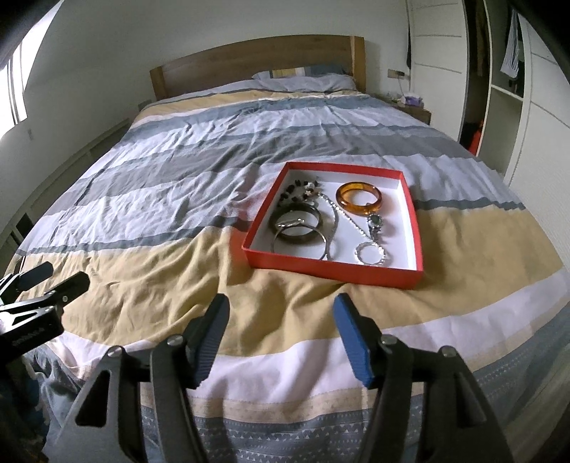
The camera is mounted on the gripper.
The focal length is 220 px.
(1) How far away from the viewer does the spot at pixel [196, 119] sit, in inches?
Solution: 38.0 in
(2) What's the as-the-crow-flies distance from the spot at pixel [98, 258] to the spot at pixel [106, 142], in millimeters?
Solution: 1899 mm
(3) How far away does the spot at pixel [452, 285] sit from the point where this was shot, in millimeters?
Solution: 201 mm
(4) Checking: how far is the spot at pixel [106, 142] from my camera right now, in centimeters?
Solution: 137.1 cm
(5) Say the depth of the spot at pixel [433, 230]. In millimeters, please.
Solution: 259 mm
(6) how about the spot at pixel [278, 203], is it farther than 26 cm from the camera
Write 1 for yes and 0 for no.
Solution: 1
